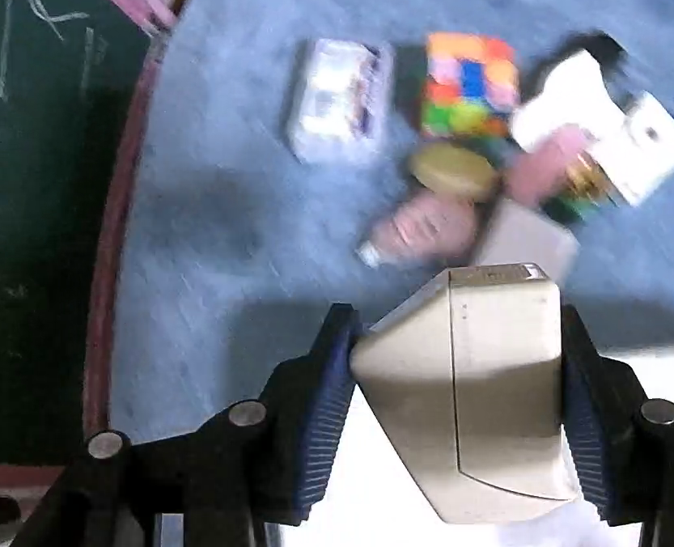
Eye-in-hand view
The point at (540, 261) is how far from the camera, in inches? 11.4 inches
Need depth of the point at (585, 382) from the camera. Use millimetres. 85 millimetres
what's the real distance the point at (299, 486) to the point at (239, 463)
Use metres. 0.010 metres
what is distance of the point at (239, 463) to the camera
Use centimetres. 7.4 centimetres
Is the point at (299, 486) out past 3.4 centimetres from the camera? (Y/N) Y
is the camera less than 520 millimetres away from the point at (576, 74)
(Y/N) Y
